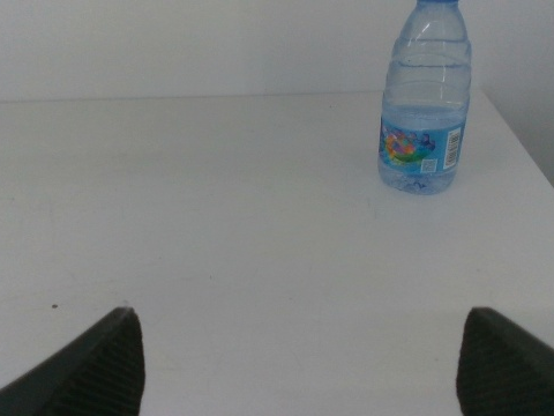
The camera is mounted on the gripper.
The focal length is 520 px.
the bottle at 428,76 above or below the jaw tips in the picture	above
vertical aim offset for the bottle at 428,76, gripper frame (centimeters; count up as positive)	+2.7
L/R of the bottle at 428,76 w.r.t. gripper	right
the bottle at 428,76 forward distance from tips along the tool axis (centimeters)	29.4
